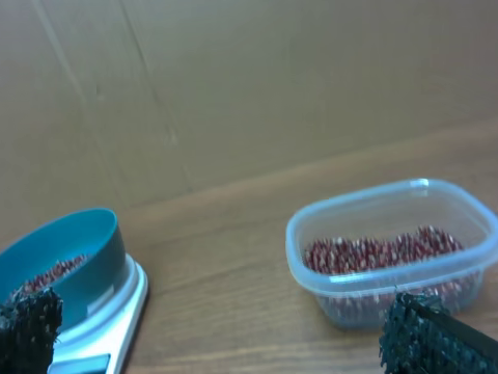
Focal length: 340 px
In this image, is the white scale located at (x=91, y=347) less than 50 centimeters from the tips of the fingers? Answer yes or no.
yes
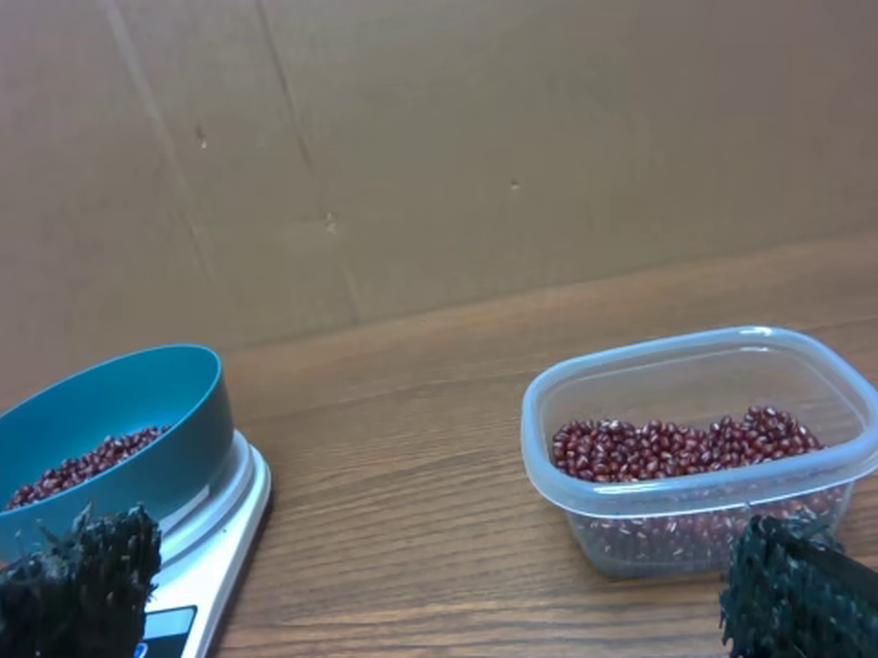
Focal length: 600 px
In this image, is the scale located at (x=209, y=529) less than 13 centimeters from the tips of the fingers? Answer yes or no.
no
